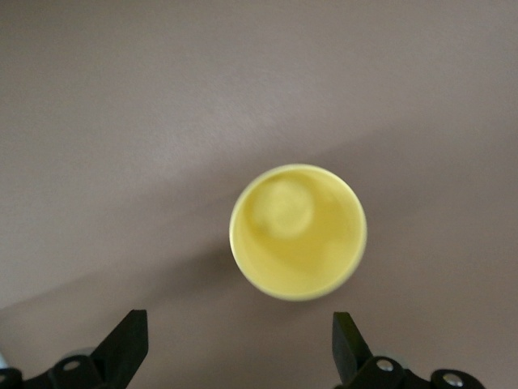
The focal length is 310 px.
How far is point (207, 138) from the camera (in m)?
0.250
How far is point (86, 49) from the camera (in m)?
0.237
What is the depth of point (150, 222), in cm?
25.7
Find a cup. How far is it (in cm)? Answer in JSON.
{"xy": [297, 234], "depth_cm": 26.2}
